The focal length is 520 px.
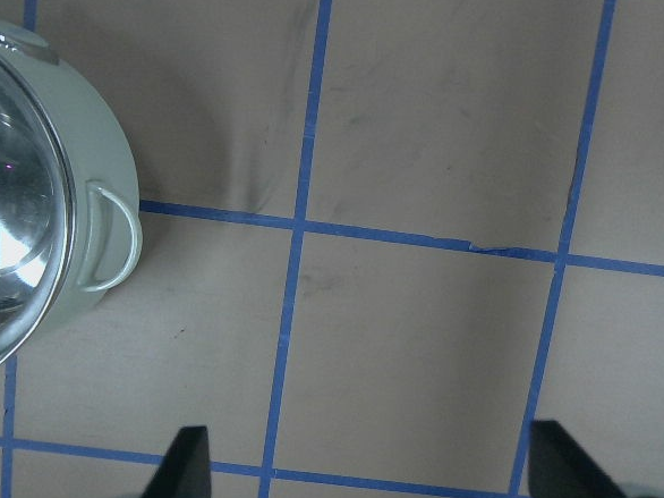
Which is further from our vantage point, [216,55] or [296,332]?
[296,332]

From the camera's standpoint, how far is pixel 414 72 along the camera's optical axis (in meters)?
0.441

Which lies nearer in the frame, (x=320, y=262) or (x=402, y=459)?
(x=320, y=262)

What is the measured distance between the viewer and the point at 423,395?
49.1 cm

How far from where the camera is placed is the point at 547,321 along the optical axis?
480mm

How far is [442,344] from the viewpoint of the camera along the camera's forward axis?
0.482 metres

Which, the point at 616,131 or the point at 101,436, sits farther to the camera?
the point at 101,436

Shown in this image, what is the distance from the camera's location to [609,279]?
475 millimetres

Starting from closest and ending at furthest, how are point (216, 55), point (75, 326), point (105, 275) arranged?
point (105, 275)
point (216, 55)
point (75, 326)

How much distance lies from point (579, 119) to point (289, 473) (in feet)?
1.363

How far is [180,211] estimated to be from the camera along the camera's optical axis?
45.7 cm

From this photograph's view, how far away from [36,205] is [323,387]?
0.948 feet

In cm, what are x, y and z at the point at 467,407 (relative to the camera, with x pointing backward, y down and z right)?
(-49.3, 14.8, 12.7)

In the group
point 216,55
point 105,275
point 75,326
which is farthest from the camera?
point 75,326

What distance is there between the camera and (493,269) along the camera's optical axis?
471 millimetres

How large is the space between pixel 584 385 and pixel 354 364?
21.6 centimetres

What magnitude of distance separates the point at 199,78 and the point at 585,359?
42.7cm

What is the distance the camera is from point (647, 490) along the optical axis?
0.512 metres

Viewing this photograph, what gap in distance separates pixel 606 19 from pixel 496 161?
5.82 inches

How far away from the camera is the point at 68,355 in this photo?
478mm

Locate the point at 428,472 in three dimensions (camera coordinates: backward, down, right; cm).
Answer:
(-50.4, 21.3, 9.2)

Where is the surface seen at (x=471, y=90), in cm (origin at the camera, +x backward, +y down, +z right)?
(-44.4, -13.5, 11.9)

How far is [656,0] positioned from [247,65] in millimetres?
349
